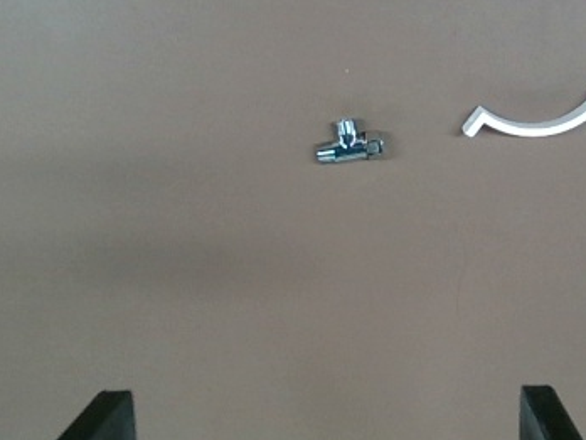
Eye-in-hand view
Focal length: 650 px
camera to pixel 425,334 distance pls 631 mm
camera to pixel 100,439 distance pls 141 mm
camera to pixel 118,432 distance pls 153 mm
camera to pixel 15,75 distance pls 611 mm
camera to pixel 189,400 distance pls 685 mm
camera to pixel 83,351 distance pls 685 mm
